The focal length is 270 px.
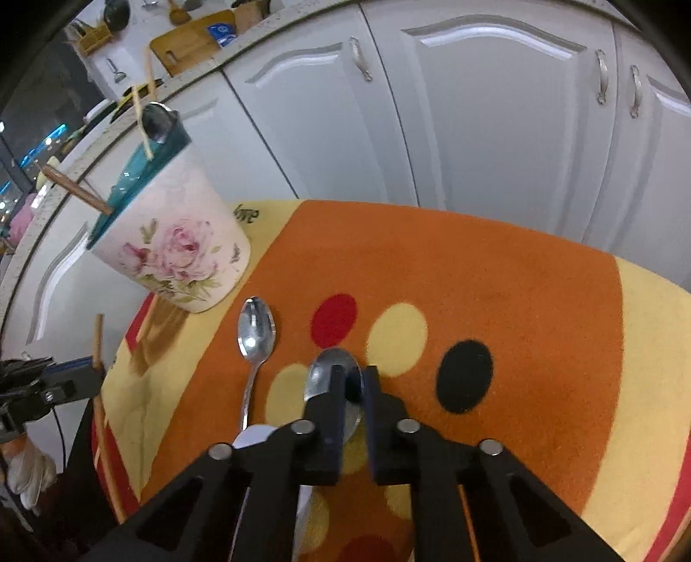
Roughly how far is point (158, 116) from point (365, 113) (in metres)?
0.495

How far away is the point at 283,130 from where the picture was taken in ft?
2.039

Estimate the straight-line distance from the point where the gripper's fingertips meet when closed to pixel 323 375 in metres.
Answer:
0.013

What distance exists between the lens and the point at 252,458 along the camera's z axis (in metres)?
0.065

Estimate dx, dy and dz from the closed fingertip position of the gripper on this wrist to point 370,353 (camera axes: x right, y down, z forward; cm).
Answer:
(1.1, -1.2, 0.9)

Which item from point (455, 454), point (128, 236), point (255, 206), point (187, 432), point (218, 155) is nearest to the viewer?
point (455, 454)

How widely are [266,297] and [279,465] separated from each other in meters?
0.140

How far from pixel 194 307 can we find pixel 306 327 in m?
0.111

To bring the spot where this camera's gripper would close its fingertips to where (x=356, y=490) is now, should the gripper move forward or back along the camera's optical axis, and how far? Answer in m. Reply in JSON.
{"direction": "back", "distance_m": 0.026}

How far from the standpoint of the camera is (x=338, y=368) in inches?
4.57

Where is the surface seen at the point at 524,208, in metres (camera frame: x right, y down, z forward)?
(0.403, -0.223, 0.478)

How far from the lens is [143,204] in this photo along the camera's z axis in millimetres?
116

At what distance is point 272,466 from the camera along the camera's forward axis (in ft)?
0.199

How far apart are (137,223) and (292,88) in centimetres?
59.4

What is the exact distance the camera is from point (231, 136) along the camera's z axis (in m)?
0.595

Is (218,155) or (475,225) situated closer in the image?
(475,225)

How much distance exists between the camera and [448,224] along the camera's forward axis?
0.539 ft

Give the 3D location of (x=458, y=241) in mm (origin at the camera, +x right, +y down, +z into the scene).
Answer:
(70, -42, 155)

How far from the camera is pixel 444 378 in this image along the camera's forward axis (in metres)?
0.118

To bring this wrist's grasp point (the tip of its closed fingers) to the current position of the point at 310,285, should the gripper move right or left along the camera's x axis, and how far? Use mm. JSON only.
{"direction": "left", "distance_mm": 26}

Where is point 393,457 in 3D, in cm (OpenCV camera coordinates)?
(1.4, 4.5, 7.0)

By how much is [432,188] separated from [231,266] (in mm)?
559

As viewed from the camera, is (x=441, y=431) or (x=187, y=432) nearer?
(x=441, y=431)

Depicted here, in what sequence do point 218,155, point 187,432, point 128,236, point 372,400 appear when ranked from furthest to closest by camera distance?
point 218,155, point 187,432, point 128,236, point 372,400

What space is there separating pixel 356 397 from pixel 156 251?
0.502 feet

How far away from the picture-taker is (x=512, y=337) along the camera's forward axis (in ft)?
0.376

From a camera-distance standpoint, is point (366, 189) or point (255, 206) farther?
point (366, 189)
